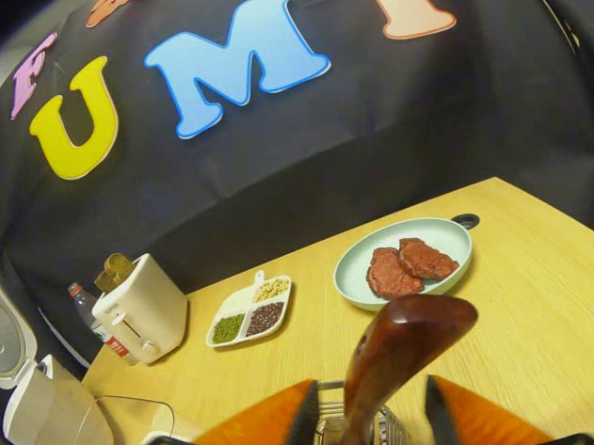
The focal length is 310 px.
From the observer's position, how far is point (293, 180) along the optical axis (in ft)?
1.951

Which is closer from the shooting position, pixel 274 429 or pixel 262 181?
pixel 274 429

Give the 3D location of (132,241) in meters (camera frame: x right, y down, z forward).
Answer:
(-0.426, 0.039, 0.689)

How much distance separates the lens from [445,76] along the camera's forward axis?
47.2cm

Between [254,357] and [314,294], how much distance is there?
0.468 ft

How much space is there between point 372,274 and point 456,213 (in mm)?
204

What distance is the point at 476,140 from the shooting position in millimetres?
503

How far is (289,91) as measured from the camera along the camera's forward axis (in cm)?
53.8

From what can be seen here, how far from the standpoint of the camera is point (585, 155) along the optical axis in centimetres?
40.8

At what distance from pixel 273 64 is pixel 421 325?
60.2cm

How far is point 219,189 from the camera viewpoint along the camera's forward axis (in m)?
0.624

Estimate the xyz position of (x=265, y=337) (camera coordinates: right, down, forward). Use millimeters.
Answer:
(-52, 185, 412)

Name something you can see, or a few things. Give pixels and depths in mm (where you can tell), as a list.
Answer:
- toaster (144, 318): 471 mm
- clear container (128, 434)
- bottle (86, 302)
- open cooker (53, 415)
- wooden spoon (394, 354): 77 mm

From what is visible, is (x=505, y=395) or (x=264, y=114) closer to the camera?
(x=505, y=395)

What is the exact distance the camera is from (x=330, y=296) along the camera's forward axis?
429mm

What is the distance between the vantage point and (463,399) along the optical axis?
0.305 ft

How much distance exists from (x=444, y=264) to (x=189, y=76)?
62.9 cm

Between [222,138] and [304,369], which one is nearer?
[304,369]
